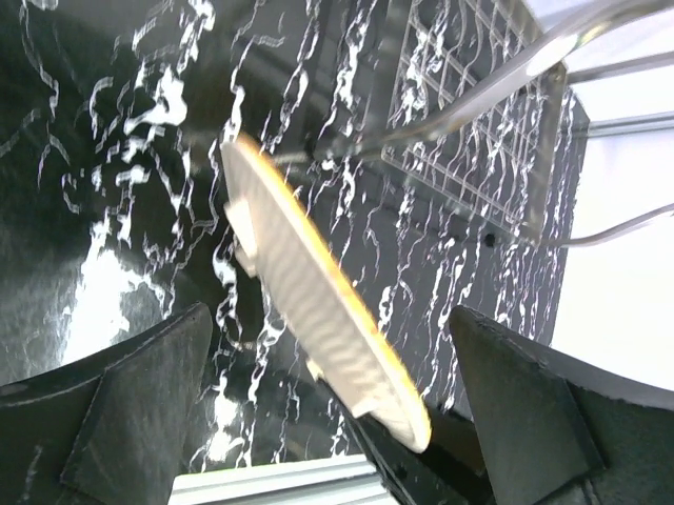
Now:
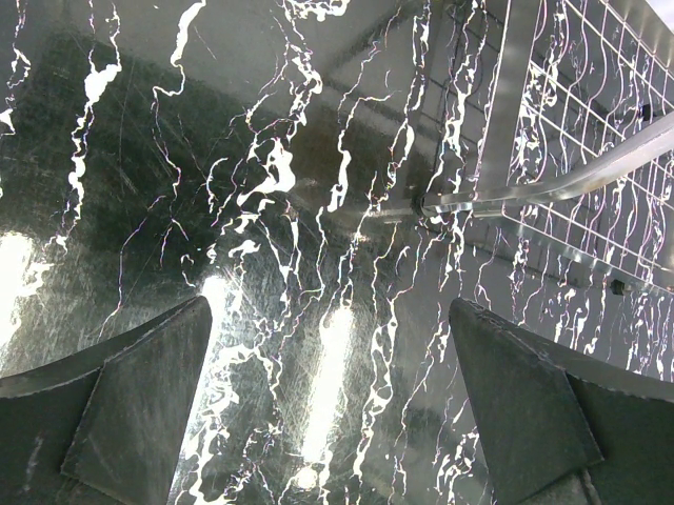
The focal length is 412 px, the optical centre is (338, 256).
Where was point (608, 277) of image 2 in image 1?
[482, 230]
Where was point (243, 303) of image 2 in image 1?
[132, 232]
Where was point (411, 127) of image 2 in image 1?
[304, 75]
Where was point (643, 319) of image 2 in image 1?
[510, 269]
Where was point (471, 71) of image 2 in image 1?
[363, 27]
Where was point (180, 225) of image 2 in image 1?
[60, 148]
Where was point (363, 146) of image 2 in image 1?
[257, 86]
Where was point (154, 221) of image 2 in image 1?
[29, 141]
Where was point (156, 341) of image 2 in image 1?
on the gripper
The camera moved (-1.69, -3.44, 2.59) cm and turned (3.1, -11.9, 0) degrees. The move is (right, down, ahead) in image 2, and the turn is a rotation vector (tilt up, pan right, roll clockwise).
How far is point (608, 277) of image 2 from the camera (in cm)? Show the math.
Same point in image 1: (482, 230)
Lens distortion: small
Corrected for the turn = (482, 230) rotated by (-3.1, 11.9, 0) degrees = (587, 251)
Disparity in y = 251 - 277 = -26 px
Pixels from centre = 251 - 256 = -5 px
Depth = (focal length · move down - pixels from centre · move ahead) / disparity = (412 · (-3.44) - (-5) · 2.59) / (-26) = (-1417.28 - (-12.95)) / (-26) = -1404.33 / (-26) = 54.0 cm
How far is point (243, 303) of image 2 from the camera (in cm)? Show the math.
Same point in image 1: (132, 232)
Lens distortion: small
Corrected for the turn = (132, 232) rotated by (-3.1, 11.9, 0) degrees = (230, 255)
Disparity in y = 255 - 303 = -48 px
Pixels from centre = 255 - 256 = -1 px
Depth = (focal length · move down - pixels from centre · move ahead) / disparity = (412 · (-3.44) - (-1) · 2.59) / (-48) = (-1417.28 - (-2.59)) / (-48) = -1414.69 / (-48) = 29.5 cm
